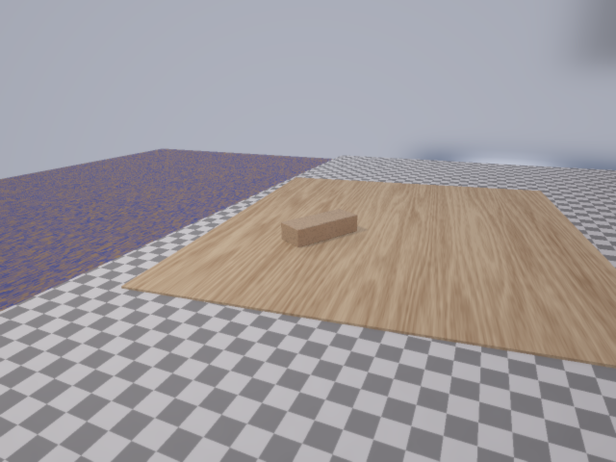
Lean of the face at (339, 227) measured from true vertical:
0°
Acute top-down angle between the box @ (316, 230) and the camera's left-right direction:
36°
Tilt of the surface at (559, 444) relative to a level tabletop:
0°
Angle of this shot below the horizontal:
20°
